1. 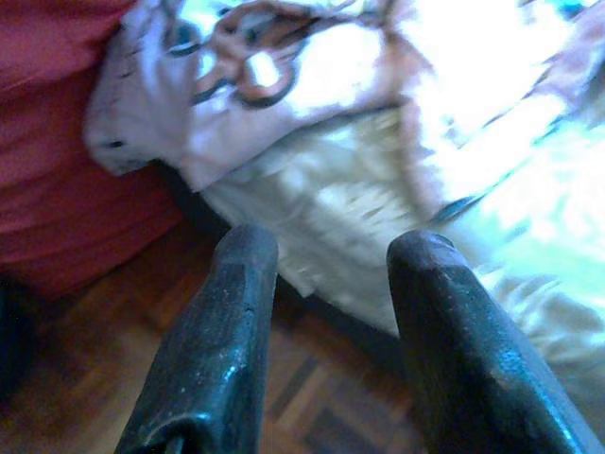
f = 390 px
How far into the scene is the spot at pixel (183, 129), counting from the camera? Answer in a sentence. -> In camera coordinates, the spot at pixel (183, 129) has a depth of 42.3 cm.
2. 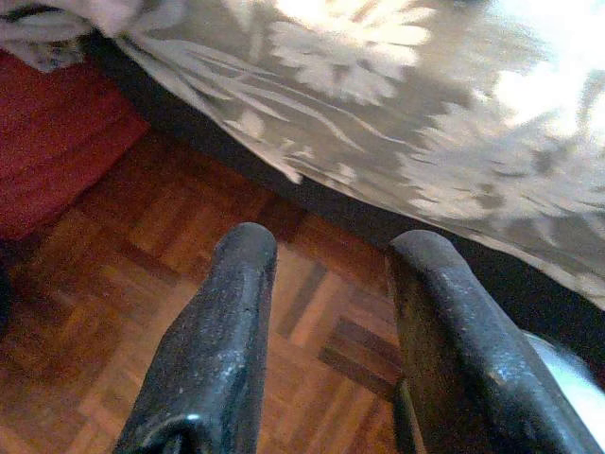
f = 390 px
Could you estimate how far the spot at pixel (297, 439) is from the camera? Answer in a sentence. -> The spot at pixel (297, 439) appears at a camera distance of 56.0 cm.
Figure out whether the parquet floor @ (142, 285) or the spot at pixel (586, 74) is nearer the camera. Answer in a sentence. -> In this photo, of the spot at pixel (586, 74) and the parquet floor @ (142, 285), the one closer to the camera is the spot at pixel (586, 74).
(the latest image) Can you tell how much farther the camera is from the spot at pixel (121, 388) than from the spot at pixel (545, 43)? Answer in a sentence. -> The range offset of the spot at pixel (121, 388) beyond the spot at pixel (545, 43) is 39.6 cm.
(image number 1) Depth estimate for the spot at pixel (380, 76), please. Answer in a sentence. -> The spot at pixel (380, 76) is at a depth of 39.5 cm.
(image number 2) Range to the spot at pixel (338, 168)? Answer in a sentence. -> The distance between the lens and the spot at pixel (338, 168) is 39.6 cm.
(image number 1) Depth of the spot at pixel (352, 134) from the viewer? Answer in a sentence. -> Along the camera's viewing axis, the spot at pixel (352, 134) is 40.4 cm out.
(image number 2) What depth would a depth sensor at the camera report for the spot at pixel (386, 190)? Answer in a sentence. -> The camera sees the spot at pixel (386, 190) at a depth of 38.3 cm.
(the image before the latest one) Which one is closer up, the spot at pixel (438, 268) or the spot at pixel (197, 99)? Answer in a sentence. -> Comparing the spot at pixel (438, 268) with the spot at pixel (197, 99), the nearer to the camera is the spot at pixel (438, 268).
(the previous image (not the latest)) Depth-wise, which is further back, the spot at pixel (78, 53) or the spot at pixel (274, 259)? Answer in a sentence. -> Given the spot at pixel (78, 53) and the spot at pixel (274, 259), the farther one from the lens is the spot at pixel (78, 53).
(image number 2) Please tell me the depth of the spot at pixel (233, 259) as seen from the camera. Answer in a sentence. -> The estimated depth of the spot at pixel (233, 259) from the camera is 7.8 cm.
